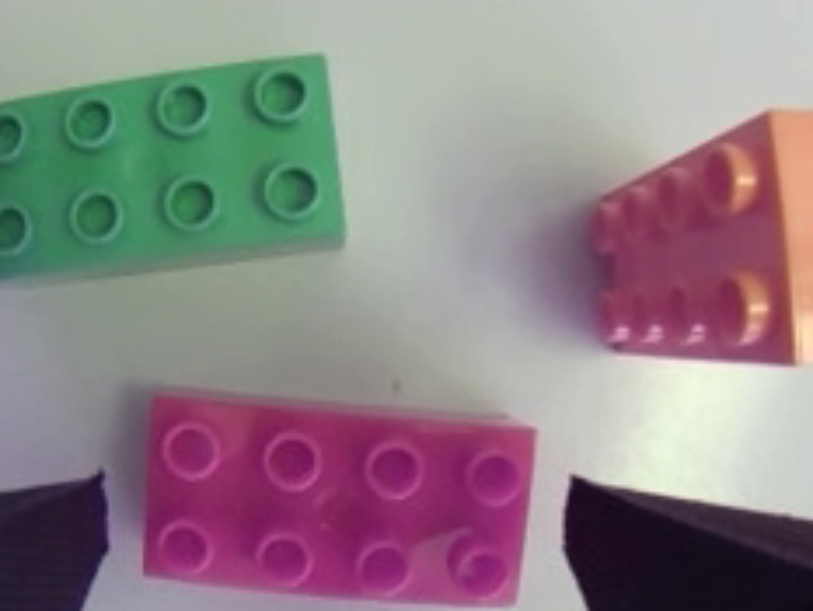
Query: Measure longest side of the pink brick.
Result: around 6.3 cm
